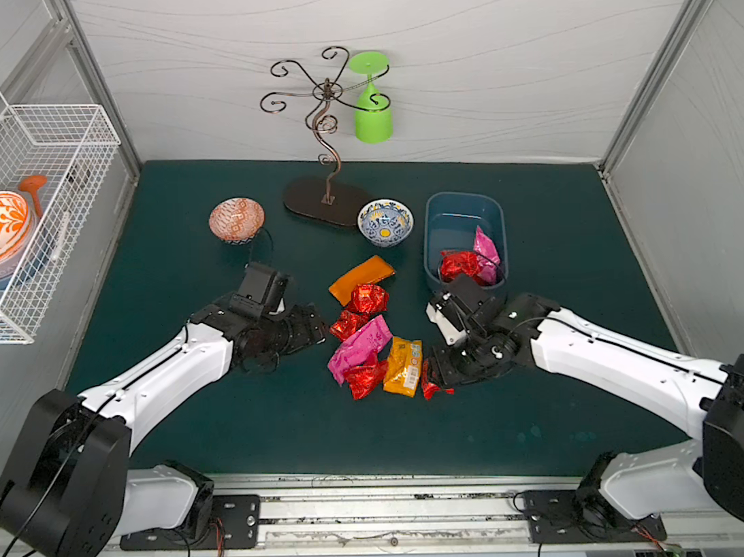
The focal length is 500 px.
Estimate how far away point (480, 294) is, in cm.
67.2
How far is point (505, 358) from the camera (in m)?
0.60
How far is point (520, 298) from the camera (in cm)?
62.8
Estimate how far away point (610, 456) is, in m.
0.68
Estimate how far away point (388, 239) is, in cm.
108.7
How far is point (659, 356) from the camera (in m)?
0.50
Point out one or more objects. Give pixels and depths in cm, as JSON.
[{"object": "red tea bag", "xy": [348, 321], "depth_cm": 93.8}, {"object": "red tea bag", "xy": [366, 377], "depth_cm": 86.5}, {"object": "large pink tea bag", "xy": [372, 338], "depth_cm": 90.7}, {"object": "red orange tea bag", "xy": [367, 297], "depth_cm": 96.8}, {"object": "blue yellow patterned bowl", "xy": [384, 222], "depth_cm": 112.1}, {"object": "aluminium base rail", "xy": [411, 515], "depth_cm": 76.7}]
